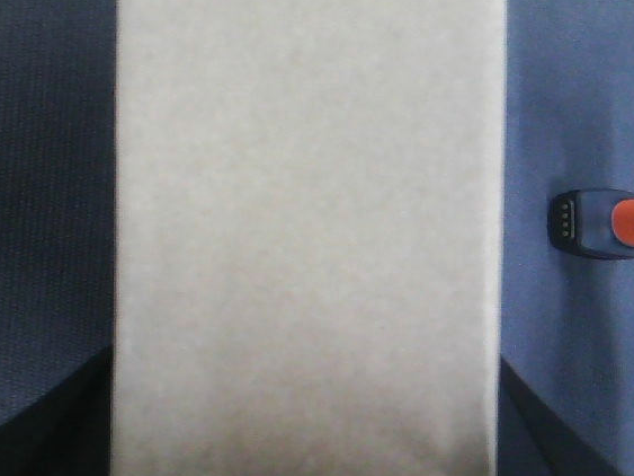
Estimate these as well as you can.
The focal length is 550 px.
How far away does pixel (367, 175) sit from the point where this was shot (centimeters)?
Around 7.9 cm.
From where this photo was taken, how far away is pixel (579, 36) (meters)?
Around 0.364 m.
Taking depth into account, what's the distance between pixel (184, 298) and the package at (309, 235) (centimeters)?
Around 2.0 cm.
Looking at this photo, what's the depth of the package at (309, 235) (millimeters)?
Around 79 mm.
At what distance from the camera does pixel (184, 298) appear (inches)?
Around 3.1 in.
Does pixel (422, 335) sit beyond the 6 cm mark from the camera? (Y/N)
Y.
